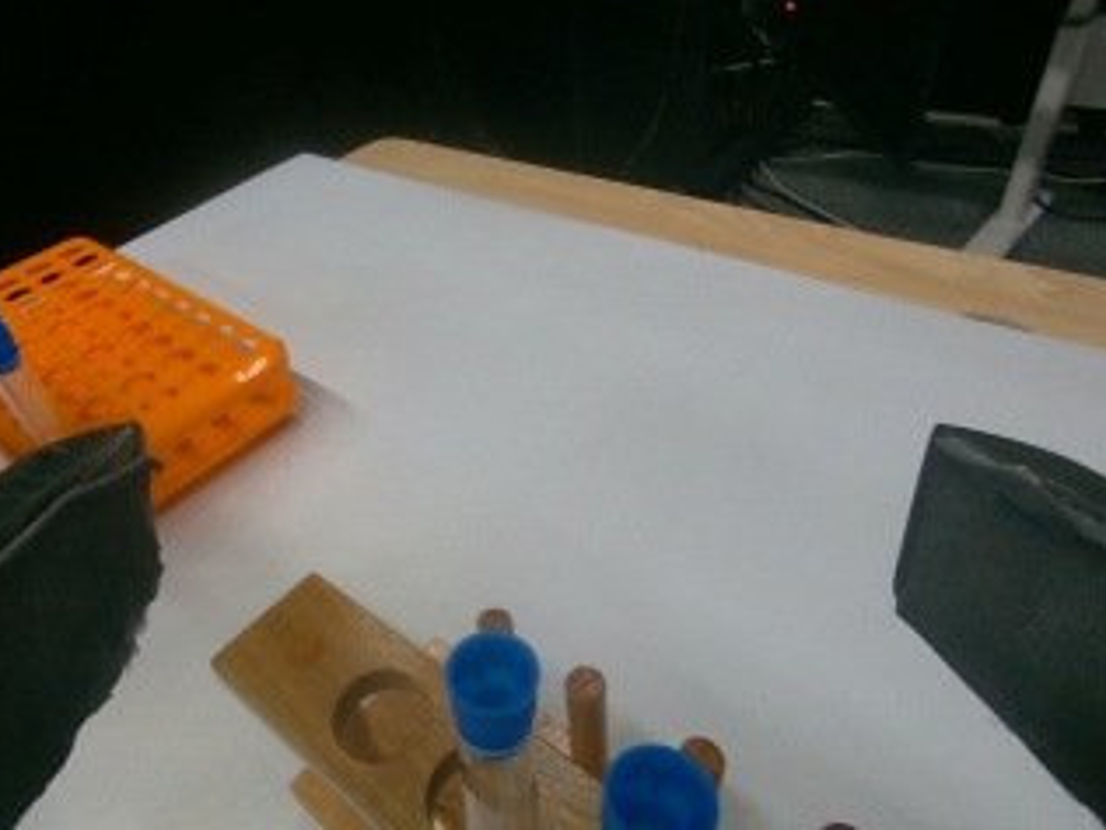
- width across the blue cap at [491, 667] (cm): 1.5
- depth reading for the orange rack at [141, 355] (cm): 37.7
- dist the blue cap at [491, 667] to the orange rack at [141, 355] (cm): 30.1
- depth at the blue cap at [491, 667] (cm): 13.2
